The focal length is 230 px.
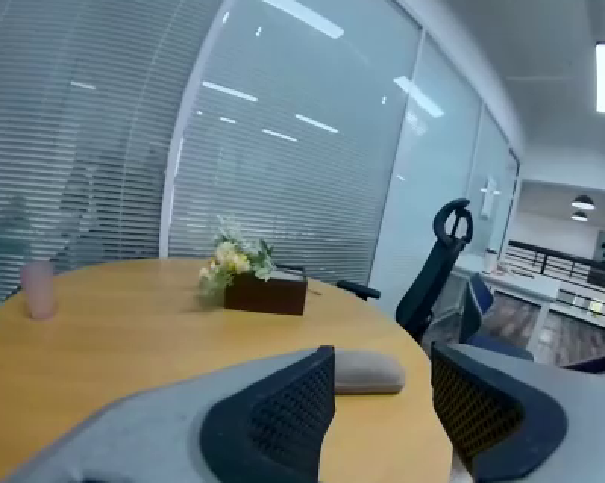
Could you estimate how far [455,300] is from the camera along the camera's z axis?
6.912 ft

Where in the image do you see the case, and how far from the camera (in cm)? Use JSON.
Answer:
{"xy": [366, 370], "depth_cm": 33.9}

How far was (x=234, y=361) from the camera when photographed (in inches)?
16.10

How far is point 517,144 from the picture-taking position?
2.147 metres

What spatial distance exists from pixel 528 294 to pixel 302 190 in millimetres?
1519

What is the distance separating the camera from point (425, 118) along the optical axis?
1.283m

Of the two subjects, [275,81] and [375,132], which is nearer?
[275,81]

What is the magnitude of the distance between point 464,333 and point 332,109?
4.185ft

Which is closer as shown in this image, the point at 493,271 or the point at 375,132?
the point at 375,132

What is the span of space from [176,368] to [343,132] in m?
1.119

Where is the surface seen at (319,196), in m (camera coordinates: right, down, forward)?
(0.076, -0.222, 1.113)

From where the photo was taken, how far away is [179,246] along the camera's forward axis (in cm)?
90.8

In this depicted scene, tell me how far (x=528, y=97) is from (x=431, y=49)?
2.144 metres

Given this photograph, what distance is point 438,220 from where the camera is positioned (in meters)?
0.598

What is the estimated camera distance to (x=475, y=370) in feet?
0.184

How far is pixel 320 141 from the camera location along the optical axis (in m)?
1.040

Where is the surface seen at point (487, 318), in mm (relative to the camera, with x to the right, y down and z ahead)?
(2114, 971, 2041)
